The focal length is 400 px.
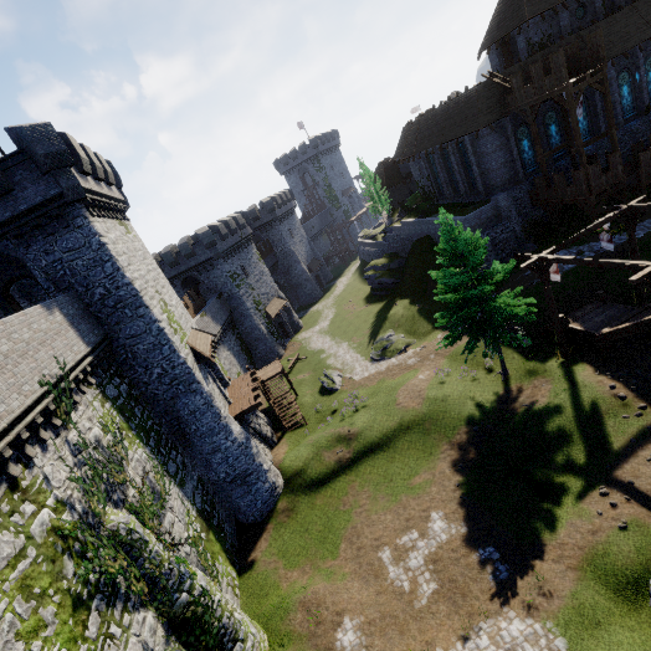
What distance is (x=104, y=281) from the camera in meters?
20.0

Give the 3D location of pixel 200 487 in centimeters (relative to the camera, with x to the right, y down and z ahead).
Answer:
(-713, 931, 2213)

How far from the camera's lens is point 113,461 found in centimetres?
1479

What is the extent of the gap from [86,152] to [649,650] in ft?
103

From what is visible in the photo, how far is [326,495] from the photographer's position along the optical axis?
23594mm

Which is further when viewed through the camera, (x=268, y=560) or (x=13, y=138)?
(x=268, y=560)

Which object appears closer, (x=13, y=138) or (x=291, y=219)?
(x=13, y=138)

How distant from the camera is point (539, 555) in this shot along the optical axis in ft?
48.3

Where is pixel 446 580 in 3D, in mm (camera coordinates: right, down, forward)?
(4952, 10439, 15601)

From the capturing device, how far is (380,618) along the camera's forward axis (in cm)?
1515

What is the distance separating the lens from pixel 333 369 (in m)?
39.2

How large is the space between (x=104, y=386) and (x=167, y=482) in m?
5.39

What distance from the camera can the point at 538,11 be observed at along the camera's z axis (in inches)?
1452

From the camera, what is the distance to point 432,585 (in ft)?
51.4

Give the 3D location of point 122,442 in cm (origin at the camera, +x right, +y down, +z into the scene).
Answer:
(-835, 486, 1603)

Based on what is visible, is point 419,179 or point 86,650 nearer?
point 86,650

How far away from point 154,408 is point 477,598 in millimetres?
17974

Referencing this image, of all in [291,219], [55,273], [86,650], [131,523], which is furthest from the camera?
[291,219]

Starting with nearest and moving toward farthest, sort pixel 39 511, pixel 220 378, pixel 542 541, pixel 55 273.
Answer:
pixel 39 511, pixel 542 541, pixel 55 273, pixel 220 378

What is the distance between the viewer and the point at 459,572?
51.4 ft

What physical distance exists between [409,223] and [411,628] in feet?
131

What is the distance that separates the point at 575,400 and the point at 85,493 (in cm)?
2187

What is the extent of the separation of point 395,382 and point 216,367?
13843 mm
